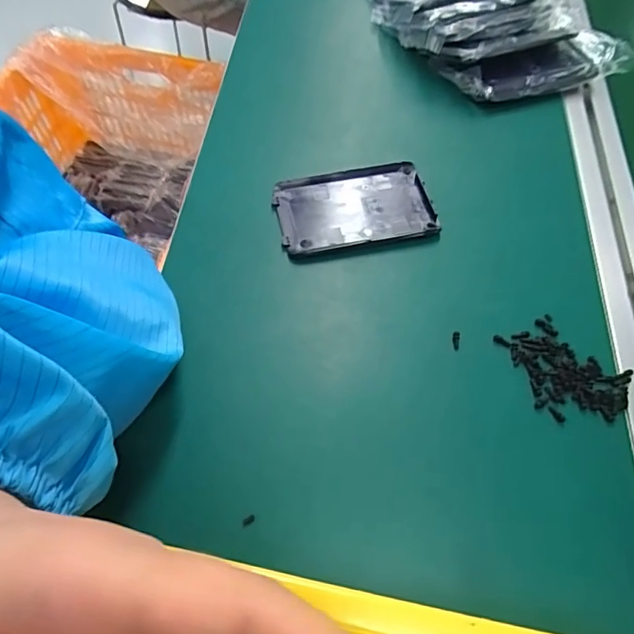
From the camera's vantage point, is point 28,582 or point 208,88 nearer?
point 28,582

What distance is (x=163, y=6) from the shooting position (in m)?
1.01

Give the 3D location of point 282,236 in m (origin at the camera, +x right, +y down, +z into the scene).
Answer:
(-0.025, -0.056, 0.346)

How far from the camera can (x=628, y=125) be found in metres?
1.09

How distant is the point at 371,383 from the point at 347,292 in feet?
0.20

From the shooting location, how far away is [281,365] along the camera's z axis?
1.017 feet

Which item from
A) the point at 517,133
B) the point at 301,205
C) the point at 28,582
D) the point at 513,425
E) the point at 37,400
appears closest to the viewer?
the point at 28,582

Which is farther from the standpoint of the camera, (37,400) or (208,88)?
(208,88)

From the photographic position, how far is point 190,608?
0.10 metres

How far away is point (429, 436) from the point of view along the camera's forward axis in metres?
0.29

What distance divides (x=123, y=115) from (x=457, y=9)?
33.87 inches

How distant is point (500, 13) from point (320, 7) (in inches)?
9.50

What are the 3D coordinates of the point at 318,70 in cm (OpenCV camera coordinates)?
(0.1, -24.6, 49.3)

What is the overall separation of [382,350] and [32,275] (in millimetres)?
197

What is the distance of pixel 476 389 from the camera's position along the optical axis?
30.0 cm

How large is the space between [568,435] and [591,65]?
1.064 ft

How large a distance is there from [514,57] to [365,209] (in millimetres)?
193

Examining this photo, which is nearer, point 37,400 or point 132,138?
point 37,400

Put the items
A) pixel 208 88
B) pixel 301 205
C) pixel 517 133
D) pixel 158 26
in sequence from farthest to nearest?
pixel 158 26 > pixel 208 88 > pixel 517 133 > pixel 301 205

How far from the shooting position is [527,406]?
0.29 m

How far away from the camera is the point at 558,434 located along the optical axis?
28.6cm

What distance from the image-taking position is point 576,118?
1.422 feet

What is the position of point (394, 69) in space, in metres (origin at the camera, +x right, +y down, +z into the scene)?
(0.069, -0.221, 0.443)
